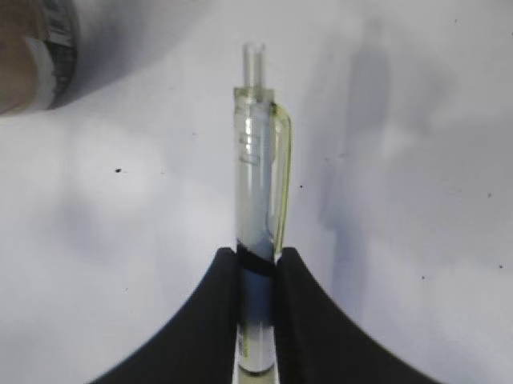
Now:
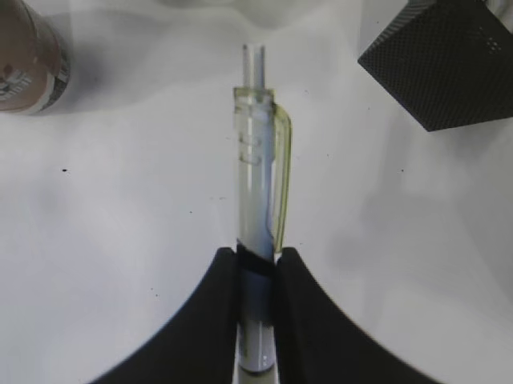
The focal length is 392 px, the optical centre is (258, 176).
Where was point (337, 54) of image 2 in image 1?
out of view
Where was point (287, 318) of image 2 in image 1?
on the gripper
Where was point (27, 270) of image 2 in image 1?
[119, 303]
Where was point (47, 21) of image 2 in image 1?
out of view
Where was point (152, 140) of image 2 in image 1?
[219, 96]
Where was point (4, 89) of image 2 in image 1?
out of view
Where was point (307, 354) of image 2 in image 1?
on the gripper
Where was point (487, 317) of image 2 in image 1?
out of view
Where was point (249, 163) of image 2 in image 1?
moved
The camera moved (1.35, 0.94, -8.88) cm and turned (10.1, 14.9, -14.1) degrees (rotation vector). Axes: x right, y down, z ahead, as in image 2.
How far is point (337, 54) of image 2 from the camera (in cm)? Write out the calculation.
Match in image 1: out of view, so can't triangulate
Estimated depth ~ 26.4 cm
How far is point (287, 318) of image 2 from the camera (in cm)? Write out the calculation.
Match in image 1: it moves with the camera, so can't triangulate
Estimated depth ~ 8.8 cm
